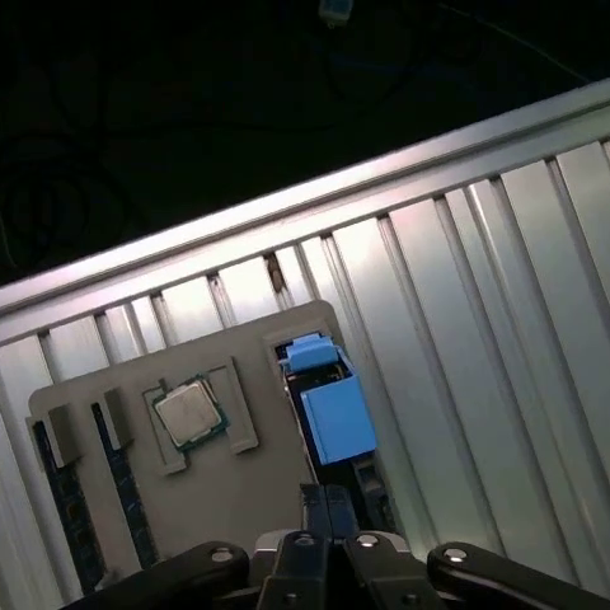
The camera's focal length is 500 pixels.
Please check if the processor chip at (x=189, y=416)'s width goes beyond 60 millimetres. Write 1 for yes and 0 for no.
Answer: 0
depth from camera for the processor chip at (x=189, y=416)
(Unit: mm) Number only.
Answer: 311
